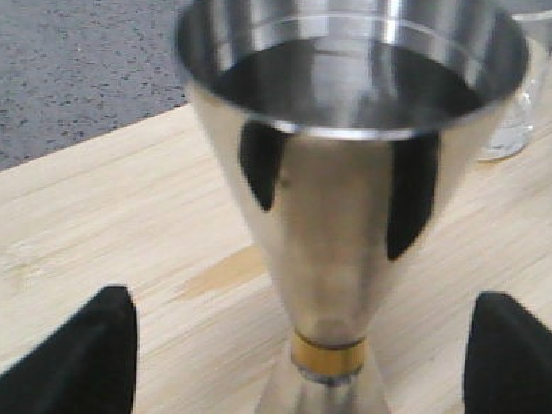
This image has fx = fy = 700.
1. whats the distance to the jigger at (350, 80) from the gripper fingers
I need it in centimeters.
4 centimeters
